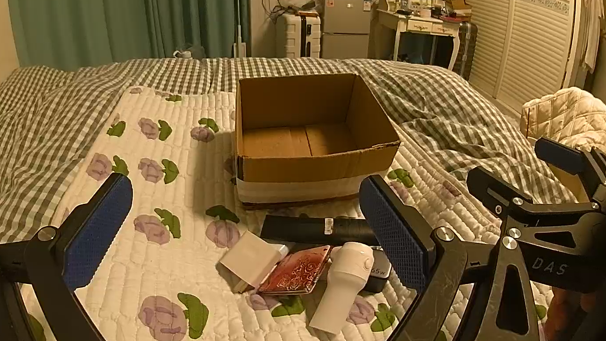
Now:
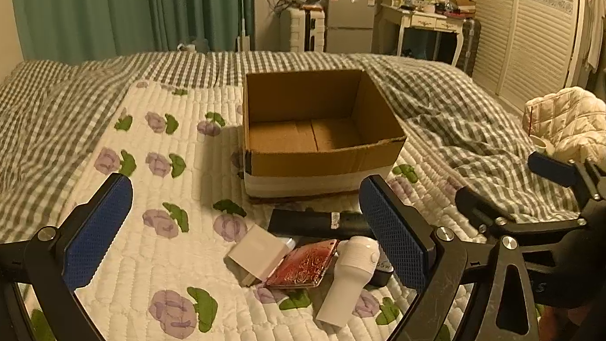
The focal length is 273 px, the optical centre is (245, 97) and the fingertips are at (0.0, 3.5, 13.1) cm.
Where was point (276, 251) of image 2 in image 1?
[269, 258]
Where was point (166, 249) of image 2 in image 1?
[157, 255]
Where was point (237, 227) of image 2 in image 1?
[230, 234]
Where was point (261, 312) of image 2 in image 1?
[253, 319]
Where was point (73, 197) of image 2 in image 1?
[64, 202]
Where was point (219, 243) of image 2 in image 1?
[211, 250]
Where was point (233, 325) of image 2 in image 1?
[224, 332]
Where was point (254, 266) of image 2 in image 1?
[246, 273]
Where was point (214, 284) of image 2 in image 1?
[206, 291]
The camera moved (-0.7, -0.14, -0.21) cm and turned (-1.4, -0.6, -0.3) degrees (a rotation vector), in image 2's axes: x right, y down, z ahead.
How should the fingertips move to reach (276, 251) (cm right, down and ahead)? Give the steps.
In image 1: (269, 258)
Lens distortion: too large to triangulate
Depth by eye ≈ 26.5 cm
Right of the camera ≈ 3.5 cm
Down from the camera ≈ 17.0 cm
Offset = (right, down, depth) − fingertips = (3.5, 17.0, 26.5) − (0.0, 3.5, 13.1) = (3.5, 13.5, 13.4) cm
If I closed now, would that point be between the fingertips? no
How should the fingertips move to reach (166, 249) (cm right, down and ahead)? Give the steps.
In image 1: (157, 255)
Lens distortion: too large to triangulate
Depth by eye ≈ 24.4 cm
Right of the camera ≈ -8.2 cm
Down from the camera ≈ 15.8 cm
Offset = (right, down, depth) − fingertips = (-8.2, 15.8, 24.4) − (0.0, 3.5, 13.1) = (-8.2, 12.3, 11.3) cm
If I closed now, would that point be between the fingertips? no
